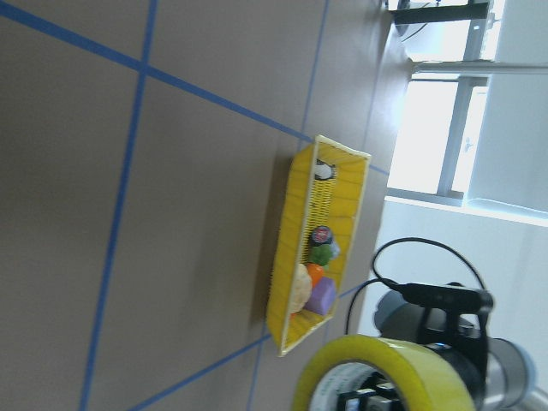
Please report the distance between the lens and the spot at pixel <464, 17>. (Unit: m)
1.087 m.
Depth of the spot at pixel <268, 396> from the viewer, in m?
0.827 m.
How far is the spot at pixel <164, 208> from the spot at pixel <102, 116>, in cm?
13.1 cm.
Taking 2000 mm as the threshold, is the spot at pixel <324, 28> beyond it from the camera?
No.
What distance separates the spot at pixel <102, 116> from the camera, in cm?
36.8 cm.
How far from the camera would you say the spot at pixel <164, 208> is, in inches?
18.2 in.
